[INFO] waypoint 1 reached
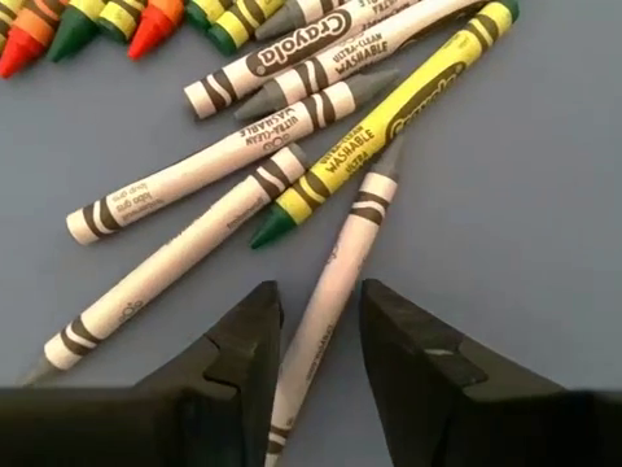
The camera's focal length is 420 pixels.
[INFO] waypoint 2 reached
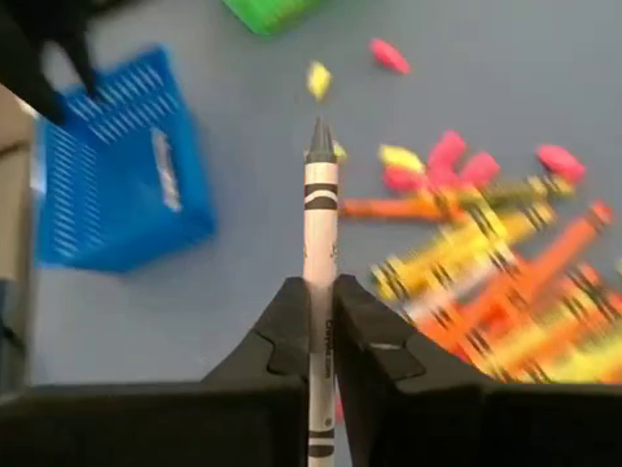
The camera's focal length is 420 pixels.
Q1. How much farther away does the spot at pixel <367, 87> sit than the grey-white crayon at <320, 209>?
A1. 21.9 centimeters

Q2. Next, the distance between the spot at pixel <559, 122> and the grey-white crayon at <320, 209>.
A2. 23.6 centimeters

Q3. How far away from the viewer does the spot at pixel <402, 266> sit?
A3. 25.1 centimeters

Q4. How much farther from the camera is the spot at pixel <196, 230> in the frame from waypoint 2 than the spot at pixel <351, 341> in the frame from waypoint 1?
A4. 16.9 centimeters

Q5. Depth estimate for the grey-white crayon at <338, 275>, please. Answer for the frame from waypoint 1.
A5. 10.4 centimeters

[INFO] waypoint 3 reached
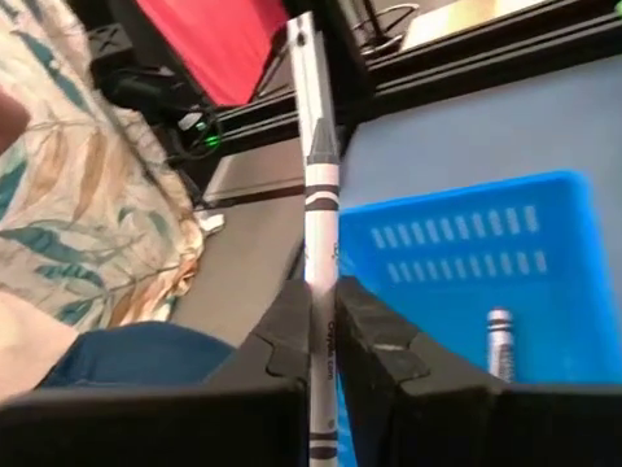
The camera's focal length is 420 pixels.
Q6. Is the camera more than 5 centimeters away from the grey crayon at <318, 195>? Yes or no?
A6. Yes

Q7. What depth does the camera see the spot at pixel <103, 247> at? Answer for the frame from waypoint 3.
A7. 166.0 centimeters

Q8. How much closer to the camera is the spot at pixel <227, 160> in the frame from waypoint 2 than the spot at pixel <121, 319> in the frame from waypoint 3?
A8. 139.9 centimeters

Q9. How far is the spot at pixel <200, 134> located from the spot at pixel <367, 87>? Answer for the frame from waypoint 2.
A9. 13.8 centimeters

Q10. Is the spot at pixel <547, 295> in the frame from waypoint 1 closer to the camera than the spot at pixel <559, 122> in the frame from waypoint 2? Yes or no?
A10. Yes

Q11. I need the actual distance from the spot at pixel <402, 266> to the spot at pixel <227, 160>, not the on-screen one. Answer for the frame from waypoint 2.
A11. 15.7 centimeters

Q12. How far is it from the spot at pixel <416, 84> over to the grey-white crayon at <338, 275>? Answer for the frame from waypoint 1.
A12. 5.1 centimeters

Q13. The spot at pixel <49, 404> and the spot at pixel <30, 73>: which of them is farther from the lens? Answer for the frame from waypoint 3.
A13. The spot at pixel <30, 73>

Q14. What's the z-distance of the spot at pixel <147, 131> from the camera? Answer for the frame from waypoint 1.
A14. 10.5 centimeters

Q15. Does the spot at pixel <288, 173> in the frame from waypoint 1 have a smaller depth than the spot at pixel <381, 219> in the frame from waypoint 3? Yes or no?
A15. Yes

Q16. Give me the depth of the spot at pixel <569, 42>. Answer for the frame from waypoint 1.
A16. 11.4 centimeters

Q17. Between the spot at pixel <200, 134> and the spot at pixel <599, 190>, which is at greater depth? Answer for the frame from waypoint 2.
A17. The spot at pixel <200, 134>

